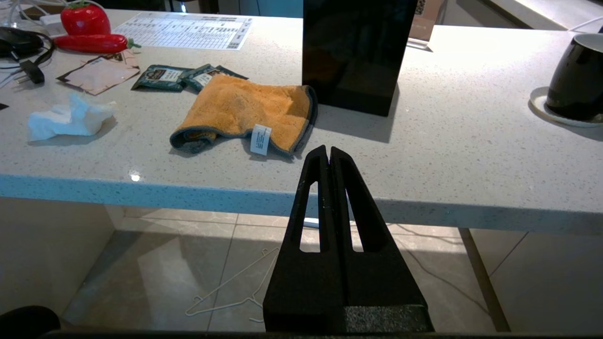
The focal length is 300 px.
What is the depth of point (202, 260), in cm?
119.2
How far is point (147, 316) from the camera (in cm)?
103.5
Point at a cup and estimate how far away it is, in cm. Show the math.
Position in the image: (577, 78)
Opposite edges: (574, 36), (574, 119)
Size in the image = 119 − 36 = 83 px
Real size ≈ 11.4 cm
Distance from the camera = focal length × real size ÷ size in the image = 300 × 11.4 ÷ 83 = 41.2 cm
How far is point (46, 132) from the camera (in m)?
0.38
